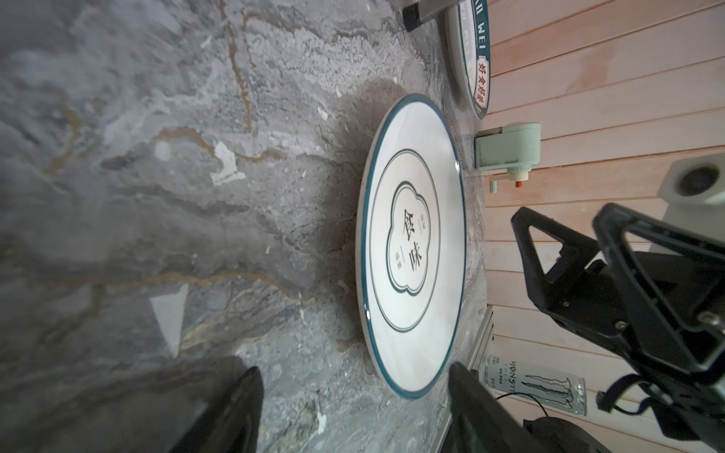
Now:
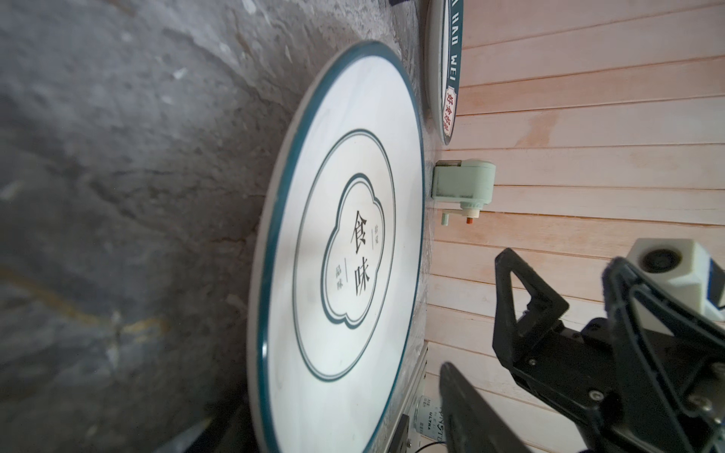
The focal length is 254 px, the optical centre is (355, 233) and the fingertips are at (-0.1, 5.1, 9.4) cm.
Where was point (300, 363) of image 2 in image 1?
[383, 320]
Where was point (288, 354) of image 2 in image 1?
[374, 312]
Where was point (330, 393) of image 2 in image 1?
[405, 340]
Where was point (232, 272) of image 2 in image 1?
[338, 268]
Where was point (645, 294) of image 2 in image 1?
[641, 231]
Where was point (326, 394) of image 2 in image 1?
[403, 340]
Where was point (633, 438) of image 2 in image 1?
[654, 357]
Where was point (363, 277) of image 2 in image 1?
[416, 257]
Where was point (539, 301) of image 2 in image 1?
[570, 247]
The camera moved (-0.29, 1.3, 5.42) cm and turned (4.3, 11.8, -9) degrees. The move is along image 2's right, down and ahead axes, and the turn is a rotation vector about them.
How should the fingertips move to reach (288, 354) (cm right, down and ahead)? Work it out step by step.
In image 1: (374, 312)
Lens distortion: small
With the camera's turn undone = (374, 312) rotated by (-4.3, -11.8, 9) degrees = (307, 332)
Disparity in y = 332 − 354 = -22 px
Pixels from centre = 332 − 233 = 99 px
Depth = (focal length × move down − pixels from centre × move ahead) / disparity = (254 × 1.3 − 99 × 5.42) / (-22) = (330.2 − 536.58) / (-22) = -206.38 / (-22) = 9.4 cm
Right of the camera ≈ -2.5 cm
Down from the camera ≈ 4.2 cm
Offset = (right, down, depth) − fingertips = (-2.5, 4.2, 9.4) − (-0.1, 5.1, 9.4) = (-2.4, -0.9, 0.0) cm
Between the fingers? maybe
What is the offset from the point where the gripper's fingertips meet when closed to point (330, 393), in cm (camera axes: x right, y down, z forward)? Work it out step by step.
In image 1: (405, 340)
Lens distortion: small
With the camera's turn undone = (405, 340) rotated by (-4.3, -11.8, 9) degrees = (334, 364)
Disparity in y = 364 − 393 = -29 px
Pixels from centre = 364 − 233 = 131 px
Depth = (focal length × move down − pixels from centre × move ahead) / disparity = (254 × 1.3 − 131 × 5.42) / (-29) = (330.2 − 710.02) / (-29) = -379.82 / (-29) = 13.1 cm
Right of the camera ≈ -1.3 cm
Down from the camera ≈ 7.7 cm
Offset = (right, down, depth) − fingertips = (-1.3, 7.7, 13.1) − (-0.1, 5.1, 9.4) = (-1.2, 2.6, 3.7) cm
Between the fingers? no
